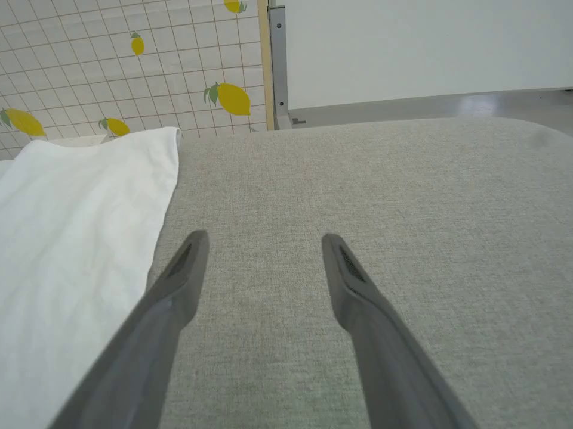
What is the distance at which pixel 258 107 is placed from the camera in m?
0.802

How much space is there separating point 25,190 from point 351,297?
0.302m

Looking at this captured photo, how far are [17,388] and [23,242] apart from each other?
0.368ft

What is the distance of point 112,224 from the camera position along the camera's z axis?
20.4 centimetres

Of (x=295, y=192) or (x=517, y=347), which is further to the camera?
(x=295, y=192)

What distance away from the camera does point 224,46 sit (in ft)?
2.264

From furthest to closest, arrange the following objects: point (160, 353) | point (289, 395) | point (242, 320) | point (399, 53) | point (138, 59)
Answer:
1. point (399, 53)
2. point (138, 59)
3. point (242, 320)
4. point (289, 395)
5. point (160, 353)

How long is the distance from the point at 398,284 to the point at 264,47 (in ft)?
2.300

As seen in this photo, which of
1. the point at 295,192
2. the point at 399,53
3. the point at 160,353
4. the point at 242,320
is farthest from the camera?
the point at 399,53

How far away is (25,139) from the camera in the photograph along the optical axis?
2.578ft

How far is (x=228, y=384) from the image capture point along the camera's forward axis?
13.1cm

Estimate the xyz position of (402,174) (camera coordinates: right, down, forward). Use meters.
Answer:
(0.094, -0.032, 0.251)

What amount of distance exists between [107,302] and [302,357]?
113 mm

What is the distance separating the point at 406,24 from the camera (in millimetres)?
859

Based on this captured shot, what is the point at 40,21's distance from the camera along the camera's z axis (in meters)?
0.599

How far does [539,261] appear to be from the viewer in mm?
185

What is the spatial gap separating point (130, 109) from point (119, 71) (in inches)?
4.00

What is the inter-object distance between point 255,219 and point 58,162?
231 mm

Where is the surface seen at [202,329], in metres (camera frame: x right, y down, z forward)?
(-0.044, 0.060, 0.149)

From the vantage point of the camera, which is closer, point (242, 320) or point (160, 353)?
point (160, 353)

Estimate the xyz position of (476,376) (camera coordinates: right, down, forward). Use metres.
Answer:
(0.084, 0.072, 0.137)

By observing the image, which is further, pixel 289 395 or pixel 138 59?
pixel 138 59

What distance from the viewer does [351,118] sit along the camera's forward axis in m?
1.057
